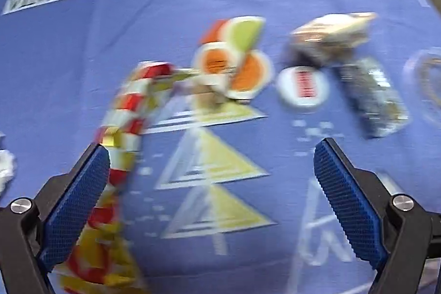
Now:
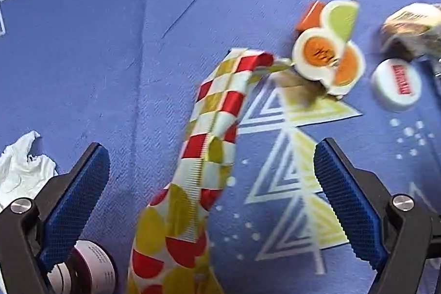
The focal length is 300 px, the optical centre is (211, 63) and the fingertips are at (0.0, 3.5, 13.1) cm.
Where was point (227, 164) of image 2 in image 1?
[129, 151]
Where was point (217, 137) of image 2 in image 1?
[118, 129]
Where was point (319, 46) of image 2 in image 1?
[214, 57]
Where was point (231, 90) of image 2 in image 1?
[129, 93]
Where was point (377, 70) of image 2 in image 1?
[282, 77]
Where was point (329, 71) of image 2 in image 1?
[220, 77]
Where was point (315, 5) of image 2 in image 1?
[220, 21]
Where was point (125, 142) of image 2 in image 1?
[67, 140]
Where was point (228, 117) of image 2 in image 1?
[128, 114]
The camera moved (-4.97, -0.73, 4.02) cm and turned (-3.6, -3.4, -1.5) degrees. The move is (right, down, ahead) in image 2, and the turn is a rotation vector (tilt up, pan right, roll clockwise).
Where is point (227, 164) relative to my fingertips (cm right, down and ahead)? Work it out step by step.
In image 1: (129, 151)
Lens distortion: too large to triangulate
Depth: about 14.2 cm
Right of the camera: about 0.8 cm
Down from the camera: about 5.0 cm
Offset = (right, down, depth) - fingertips = (0.8, 5.0, 14.2) - (0.0, 3.5, 13.1) = (0.8, 1.5, 1.1) cm
If I closed now, would that point be between the fingertips? maybe
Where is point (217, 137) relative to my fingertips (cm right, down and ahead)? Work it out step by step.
In image 1: (118, 129)
Lens distortion: too large to triangulate
Depth: about 13.9 cm
Right of the camera = (x - centre x) * depth / focal length = (217 - 211) * 13.9 / 300 = 0.3 cm
Down from the camera = (y - centre y) * depth / focal length = (137 - 63) * 13.9 / 300 = 3.4 cm
Offset = (right, down, depth) - fingertips = (0.3, 3.4, 13.9) - (0.0, 3.5, 13.1) = (0.3, -0.1, 0.8) cm
If I closed now, would that point be between the fingertips? maybe
